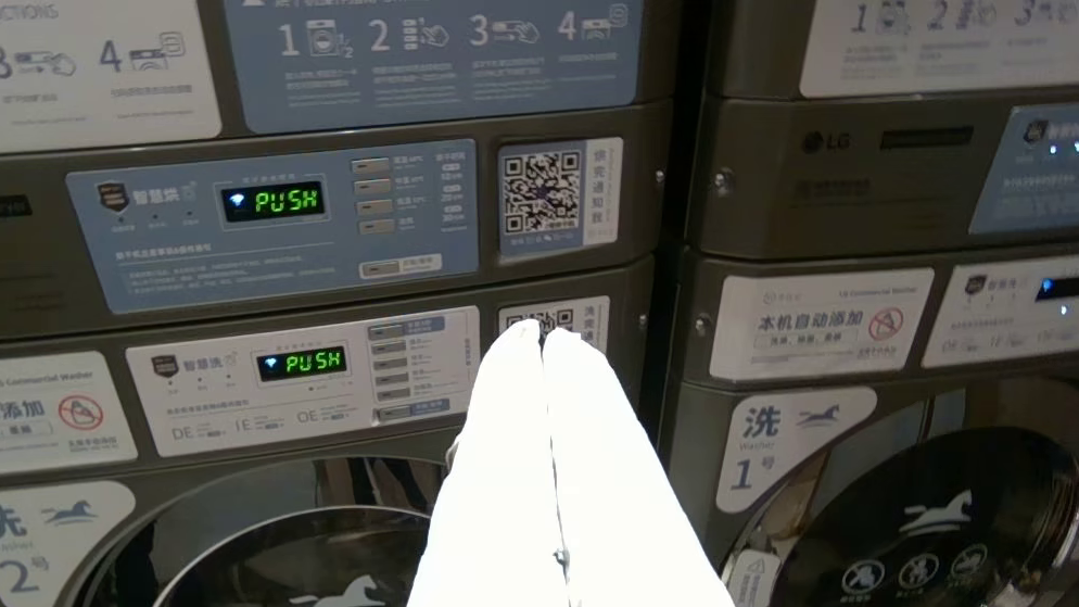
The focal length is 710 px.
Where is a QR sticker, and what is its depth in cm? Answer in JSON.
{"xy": [541, 175], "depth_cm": 54.9}
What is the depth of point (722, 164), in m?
0.583
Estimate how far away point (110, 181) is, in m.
0.477
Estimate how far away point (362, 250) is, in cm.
54.0
